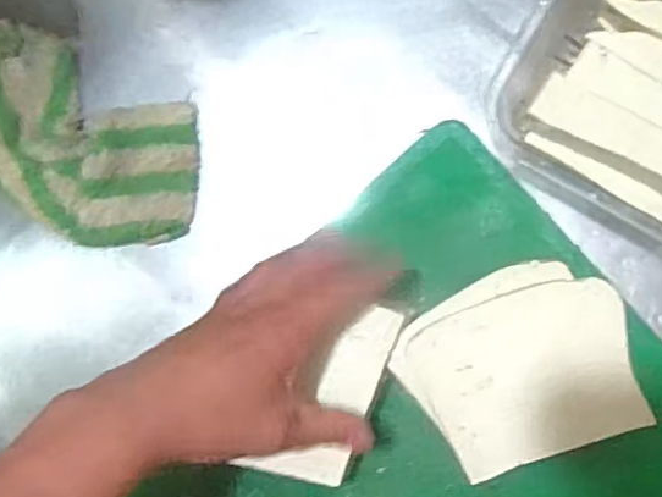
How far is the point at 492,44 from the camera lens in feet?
1.78

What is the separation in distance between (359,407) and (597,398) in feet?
0.48

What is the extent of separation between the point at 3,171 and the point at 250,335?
28.2cm

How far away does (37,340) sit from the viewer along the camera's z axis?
57.6cm

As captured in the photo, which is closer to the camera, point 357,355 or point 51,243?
point 357,355

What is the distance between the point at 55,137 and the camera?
55.8 cm

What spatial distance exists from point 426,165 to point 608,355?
0.584ft

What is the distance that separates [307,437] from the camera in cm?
41.6

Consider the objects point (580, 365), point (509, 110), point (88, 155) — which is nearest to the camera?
point (580, 365)

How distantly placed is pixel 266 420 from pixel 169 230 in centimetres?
21.8

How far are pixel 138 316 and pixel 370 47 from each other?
269 mm

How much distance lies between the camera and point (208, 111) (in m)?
0.57

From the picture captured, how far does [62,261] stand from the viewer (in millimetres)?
573

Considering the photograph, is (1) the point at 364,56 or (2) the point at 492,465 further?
(1) the point at 364,56

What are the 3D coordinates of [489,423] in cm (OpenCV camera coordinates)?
(9.8, 10.8, 44.8)

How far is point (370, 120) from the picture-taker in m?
0.57

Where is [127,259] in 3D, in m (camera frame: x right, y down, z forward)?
(-0.152, 0.009, 0.564)

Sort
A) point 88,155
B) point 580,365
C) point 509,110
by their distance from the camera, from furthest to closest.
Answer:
point 88,155
point 509,110
point 580,365

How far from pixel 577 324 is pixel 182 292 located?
291mm

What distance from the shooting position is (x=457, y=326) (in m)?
0.45

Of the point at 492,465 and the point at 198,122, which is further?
the point at 198,122

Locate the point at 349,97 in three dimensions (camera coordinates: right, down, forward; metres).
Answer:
(0.015, -0.114, 0.573)

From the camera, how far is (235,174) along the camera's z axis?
57.6 cm
